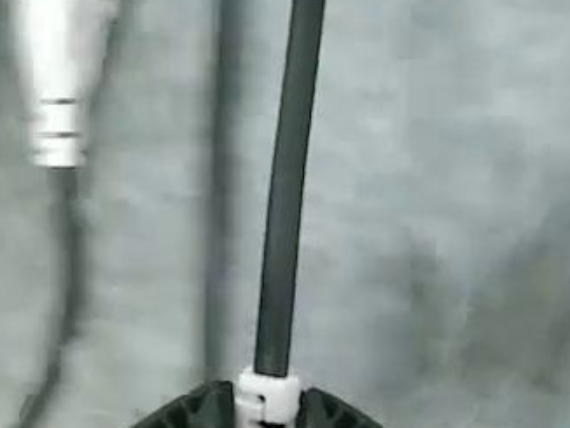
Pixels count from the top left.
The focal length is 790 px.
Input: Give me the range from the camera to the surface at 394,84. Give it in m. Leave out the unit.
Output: 0.182
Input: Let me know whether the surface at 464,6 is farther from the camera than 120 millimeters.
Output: Yep.
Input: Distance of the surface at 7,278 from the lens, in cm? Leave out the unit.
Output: 19.2
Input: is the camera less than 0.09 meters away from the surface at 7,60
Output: Nope.
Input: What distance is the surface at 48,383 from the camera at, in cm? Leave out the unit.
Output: 18.8
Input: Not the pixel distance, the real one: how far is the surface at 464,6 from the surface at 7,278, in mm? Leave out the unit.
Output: 124
